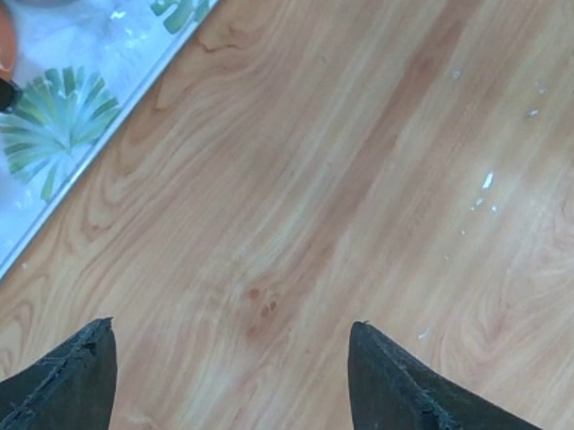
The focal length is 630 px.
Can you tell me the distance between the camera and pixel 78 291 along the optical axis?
32.5 cm

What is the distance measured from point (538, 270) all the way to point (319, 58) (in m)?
0.15

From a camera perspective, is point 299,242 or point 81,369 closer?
point 81,369

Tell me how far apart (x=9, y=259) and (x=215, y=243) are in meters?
0.11

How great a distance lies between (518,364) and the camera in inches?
11.76

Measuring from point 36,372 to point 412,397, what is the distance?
0.06 m

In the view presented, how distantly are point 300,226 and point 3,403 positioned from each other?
0.23 metres

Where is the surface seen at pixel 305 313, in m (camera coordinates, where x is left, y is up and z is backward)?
(-0.008, -0.049, -0.312)

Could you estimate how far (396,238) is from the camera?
31.1 centimetres

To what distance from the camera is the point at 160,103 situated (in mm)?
331

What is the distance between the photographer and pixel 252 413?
0.31 meters

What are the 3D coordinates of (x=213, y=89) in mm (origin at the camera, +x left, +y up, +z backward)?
(39, 65, -329)

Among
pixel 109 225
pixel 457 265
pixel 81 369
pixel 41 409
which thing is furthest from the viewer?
pixel 109 225

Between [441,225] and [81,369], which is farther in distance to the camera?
[441,225]

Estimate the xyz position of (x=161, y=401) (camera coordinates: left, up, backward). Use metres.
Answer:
(0.065, -0.097, -0.314)

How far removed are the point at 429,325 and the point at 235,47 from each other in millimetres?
171

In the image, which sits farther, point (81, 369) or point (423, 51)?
point (423, 51)

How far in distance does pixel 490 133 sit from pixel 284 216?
0.11 m

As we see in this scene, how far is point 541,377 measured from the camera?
11.70 inches

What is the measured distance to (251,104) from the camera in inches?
12.83

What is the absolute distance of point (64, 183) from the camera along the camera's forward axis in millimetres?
325

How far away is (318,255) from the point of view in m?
0.31

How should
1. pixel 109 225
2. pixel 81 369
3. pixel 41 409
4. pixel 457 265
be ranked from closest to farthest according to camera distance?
1. pixel 41 409
2. pixel 81 369
3. pixel 457 265
4. pixel 109 225
